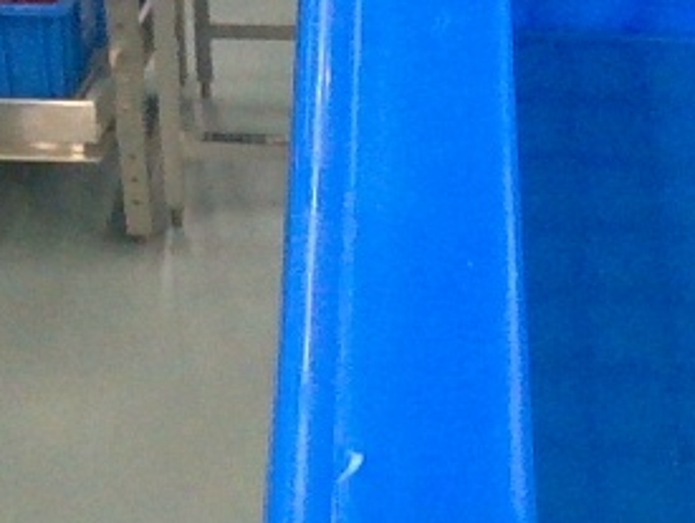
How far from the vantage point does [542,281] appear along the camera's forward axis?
269 millimetres

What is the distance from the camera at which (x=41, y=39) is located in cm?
158.7

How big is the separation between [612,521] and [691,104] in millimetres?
125

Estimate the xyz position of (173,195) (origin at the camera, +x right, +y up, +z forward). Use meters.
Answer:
(-0.329, 0.122, 1.933)

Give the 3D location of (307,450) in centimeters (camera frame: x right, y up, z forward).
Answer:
(-0.3, -1.6, 8.4)

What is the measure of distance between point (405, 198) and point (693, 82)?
23.4 centimetres

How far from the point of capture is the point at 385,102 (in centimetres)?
9.5

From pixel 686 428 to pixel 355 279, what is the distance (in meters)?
0.187

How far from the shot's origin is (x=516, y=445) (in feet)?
0.259

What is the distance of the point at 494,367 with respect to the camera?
3.25 inches

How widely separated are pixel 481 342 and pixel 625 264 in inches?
7.88

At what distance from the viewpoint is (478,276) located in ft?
0.284

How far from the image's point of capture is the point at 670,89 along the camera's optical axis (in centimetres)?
30.0

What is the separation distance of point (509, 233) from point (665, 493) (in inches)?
6.87

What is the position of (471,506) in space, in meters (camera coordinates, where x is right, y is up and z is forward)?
(0.009, -0.018, 0.076)

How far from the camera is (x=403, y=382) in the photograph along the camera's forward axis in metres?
0.082

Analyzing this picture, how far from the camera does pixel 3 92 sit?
1.629 meters
